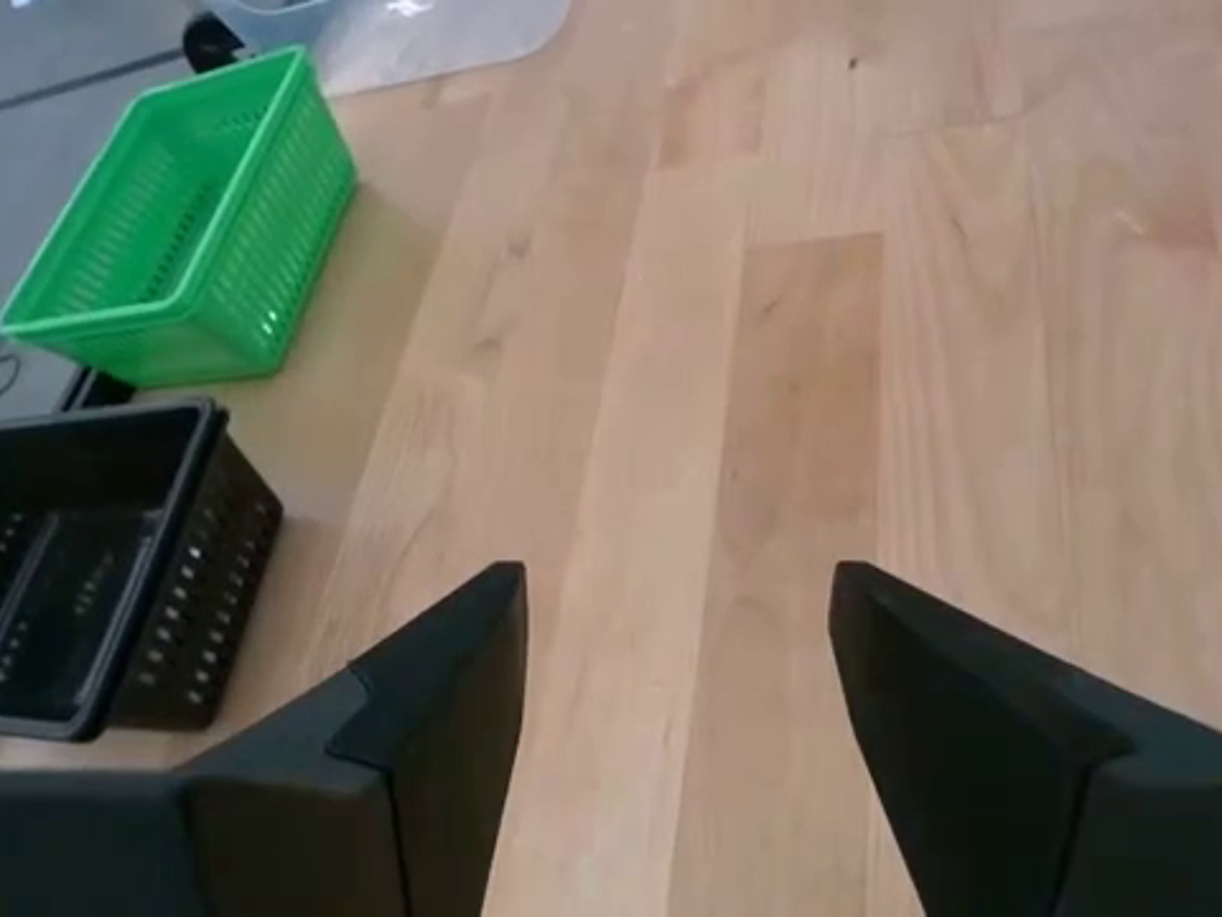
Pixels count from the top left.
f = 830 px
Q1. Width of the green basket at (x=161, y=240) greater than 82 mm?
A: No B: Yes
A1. B

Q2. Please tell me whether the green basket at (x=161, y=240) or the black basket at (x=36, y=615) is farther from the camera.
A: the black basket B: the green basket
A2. B

